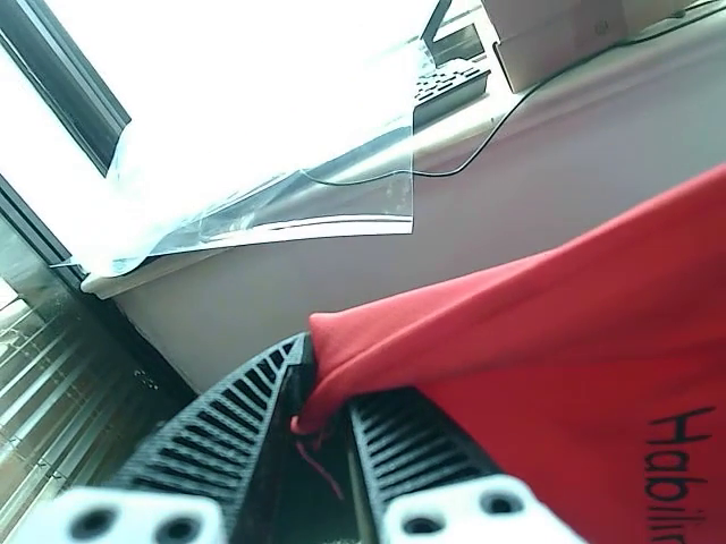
point (471,345) z-depth ... 4.3 inches
point (500,192) z-depth ... 24.9 inches
true distance point (471,345) to point (716,26) ... 21.9 inches
true distance point (500,192) to point (692,126) ... 8.1 inches
camera-to-point (184,71) distance ... 32.0 inches
